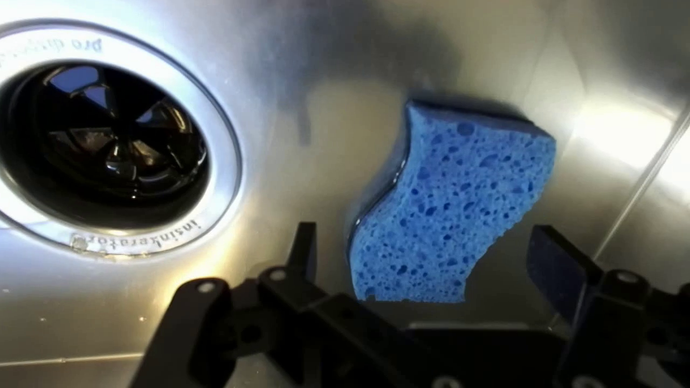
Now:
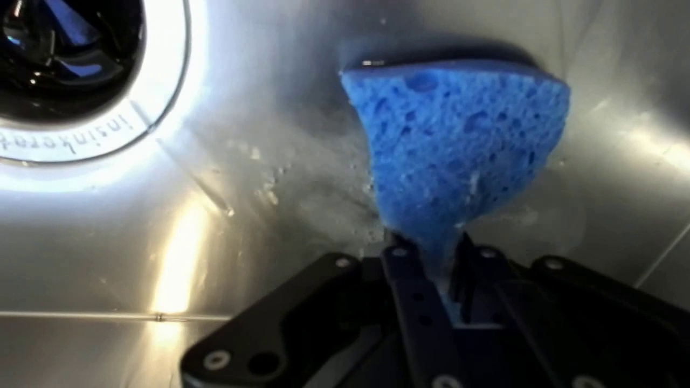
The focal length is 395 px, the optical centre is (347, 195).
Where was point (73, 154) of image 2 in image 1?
[159, 247]
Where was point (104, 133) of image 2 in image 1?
[181, 232]
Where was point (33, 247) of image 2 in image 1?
[129, 310]
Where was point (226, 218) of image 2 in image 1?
hidden
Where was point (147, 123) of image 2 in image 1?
[210, 223]
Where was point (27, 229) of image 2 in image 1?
[125, 298]
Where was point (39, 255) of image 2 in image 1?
[132, 315]
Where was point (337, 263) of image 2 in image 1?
on the gripper
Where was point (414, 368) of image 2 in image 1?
on the gripper
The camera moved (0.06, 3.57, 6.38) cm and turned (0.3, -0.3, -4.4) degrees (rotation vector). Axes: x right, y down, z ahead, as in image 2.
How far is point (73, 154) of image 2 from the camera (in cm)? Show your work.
In image 1: (159, 247)
Lens distortion: small
With the camera's turn undone = (159, 247) rotated by (-0.3, 0.3, 4.4) degrees = (158, 234)
Parallax in x = 158 - 73 = 85 px
Pixels from centre = 158 - 347 = -189 px
Depth = (focal length * move right - pixels from centre * move ahead) / parallax = (395 * 0.06 - (-189) * 6.38) / 85 = (23.7 - (-1205.82)) / 85 = 1229.52 / 85 = 14.5 cm
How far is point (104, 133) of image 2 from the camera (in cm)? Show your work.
In image 1: (181, 232)
Lens distortion: small
With the camera's turn undone = (181, 232) rotated by (-0.3, 0.3, 4.4) degrees = (181, 221)
Parallax in y = 221 - 133 = 88 px
Pixels from centre = 221 - 195 = 26 px
Depth = (focal length * move down - pixels from centre * move ahead) / parallax = (395 * 3.57 - 26 * 6.38) / 88 = (1410.15 - 165.88) / 88 = 1244.27 / 88 = 14.1 cm
